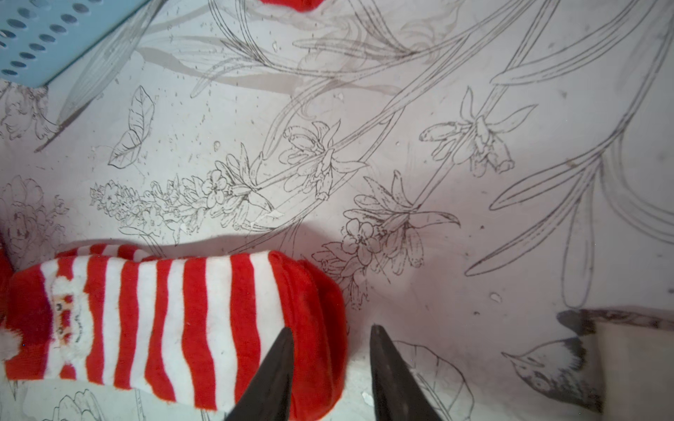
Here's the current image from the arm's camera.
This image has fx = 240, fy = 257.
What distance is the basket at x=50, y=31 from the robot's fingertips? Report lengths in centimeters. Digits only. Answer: 29.8
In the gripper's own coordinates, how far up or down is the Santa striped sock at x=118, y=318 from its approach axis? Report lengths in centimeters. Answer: 4.2 down
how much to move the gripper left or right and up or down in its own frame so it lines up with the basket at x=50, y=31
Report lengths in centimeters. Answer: 22.2 left; 12.0 up
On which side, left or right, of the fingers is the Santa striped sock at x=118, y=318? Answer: left
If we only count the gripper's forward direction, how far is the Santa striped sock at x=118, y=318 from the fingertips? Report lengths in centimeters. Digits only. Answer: 4.4
